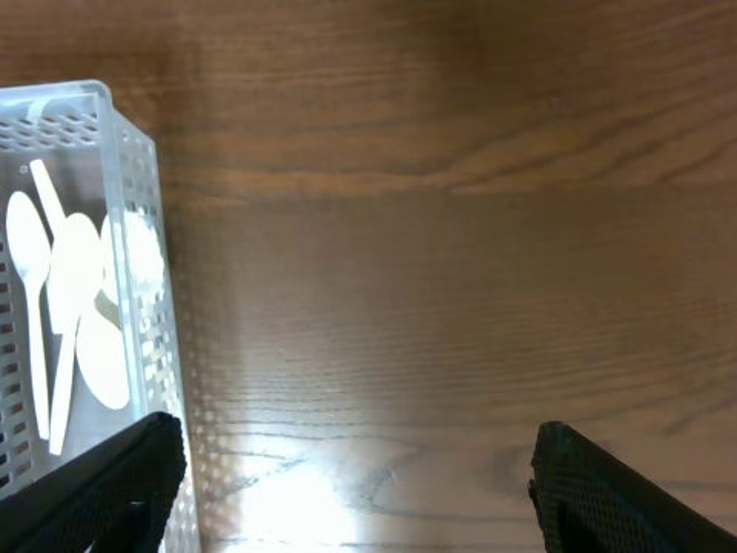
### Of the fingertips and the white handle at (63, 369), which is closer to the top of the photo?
The white handle at (63, 369)

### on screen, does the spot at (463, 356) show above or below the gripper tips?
Above

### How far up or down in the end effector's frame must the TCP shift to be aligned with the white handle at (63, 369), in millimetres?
Down 126 mm

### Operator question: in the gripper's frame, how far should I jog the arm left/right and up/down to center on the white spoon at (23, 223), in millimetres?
Left 218 mm, down 33 mm

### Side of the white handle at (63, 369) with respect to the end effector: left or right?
Left

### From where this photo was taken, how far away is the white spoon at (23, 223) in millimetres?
323 mm

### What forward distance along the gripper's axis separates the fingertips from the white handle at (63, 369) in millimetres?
205 mm

